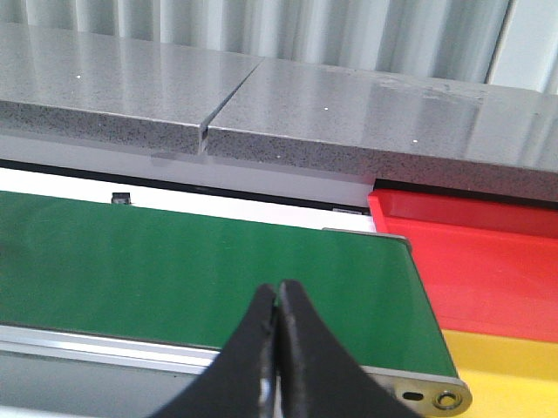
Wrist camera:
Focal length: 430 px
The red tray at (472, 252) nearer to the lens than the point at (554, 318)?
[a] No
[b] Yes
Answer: [a]
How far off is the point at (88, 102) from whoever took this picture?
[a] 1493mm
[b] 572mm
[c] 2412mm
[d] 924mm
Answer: [b]
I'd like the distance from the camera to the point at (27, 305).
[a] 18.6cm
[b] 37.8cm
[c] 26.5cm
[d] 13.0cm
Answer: [c]
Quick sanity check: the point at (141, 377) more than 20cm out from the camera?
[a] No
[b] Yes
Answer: [b]
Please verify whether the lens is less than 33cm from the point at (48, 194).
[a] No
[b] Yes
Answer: [a]
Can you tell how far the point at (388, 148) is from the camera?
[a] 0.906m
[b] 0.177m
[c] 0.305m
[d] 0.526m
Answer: [d]
